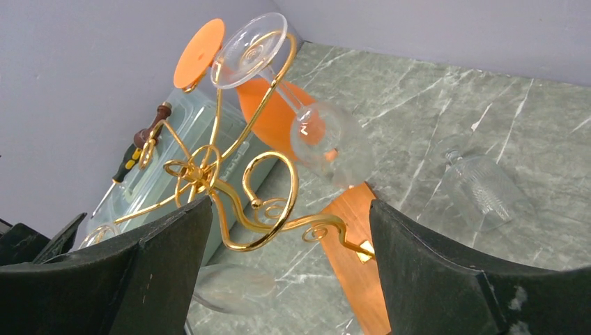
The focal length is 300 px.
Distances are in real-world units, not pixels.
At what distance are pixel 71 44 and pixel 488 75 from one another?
2.356 feet

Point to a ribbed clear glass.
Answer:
(488,184)

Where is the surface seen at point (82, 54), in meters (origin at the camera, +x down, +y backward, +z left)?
(-0.211, -0.564, 0.412)

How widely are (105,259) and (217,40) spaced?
239 millimetres

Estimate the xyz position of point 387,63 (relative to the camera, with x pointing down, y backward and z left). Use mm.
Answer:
(-202, -591, -170)

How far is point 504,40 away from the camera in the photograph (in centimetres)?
39.7

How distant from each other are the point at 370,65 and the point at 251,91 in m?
0.373

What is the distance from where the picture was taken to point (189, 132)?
21.52 inches

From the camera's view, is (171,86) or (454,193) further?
(171,86)

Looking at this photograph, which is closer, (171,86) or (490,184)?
(490,184)

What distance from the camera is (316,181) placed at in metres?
0.587

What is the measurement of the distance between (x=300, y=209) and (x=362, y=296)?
0.677ft

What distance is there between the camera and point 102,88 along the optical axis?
1.984 ft

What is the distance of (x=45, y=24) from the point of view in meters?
0.519

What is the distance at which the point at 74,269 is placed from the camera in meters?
0.061

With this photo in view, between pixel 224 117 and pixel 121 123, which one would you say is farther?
pixel 121 123

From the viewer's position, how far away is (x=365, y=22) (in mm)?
564

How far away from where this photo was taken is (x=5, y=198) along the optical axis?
58.2 cm
